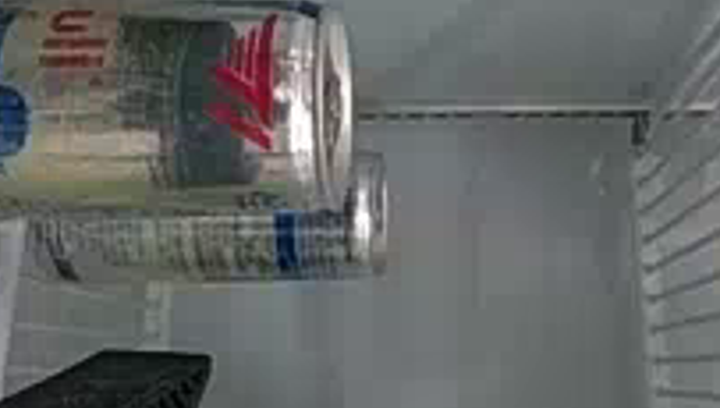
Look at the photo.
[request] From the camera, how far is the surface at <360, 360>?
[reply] around 46.0cm
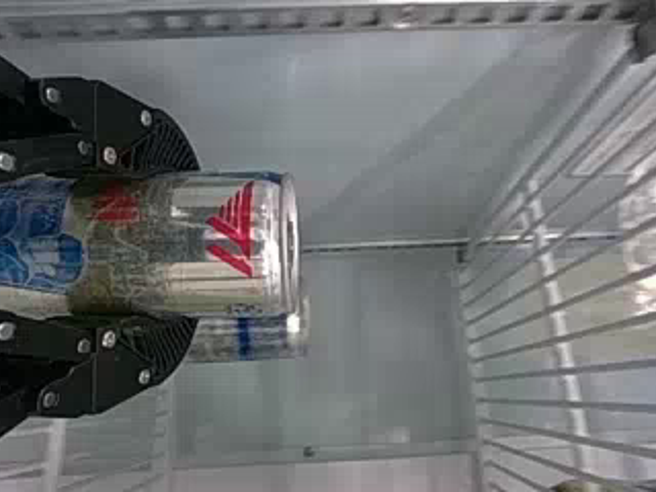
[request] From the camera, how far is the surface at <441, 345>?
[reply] around 42.6cm
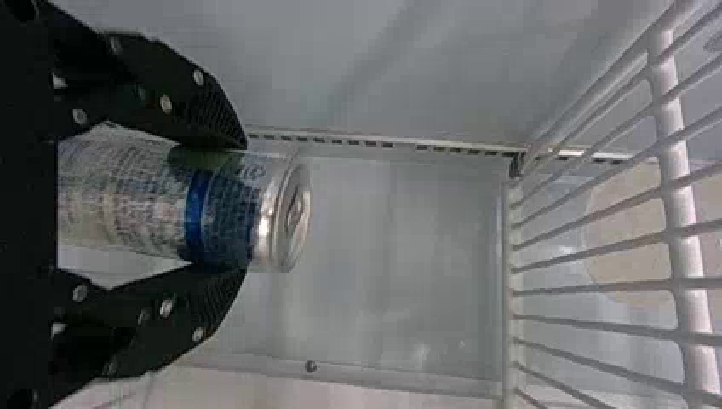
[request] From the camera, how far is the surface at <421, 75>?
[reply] around 21.3cm
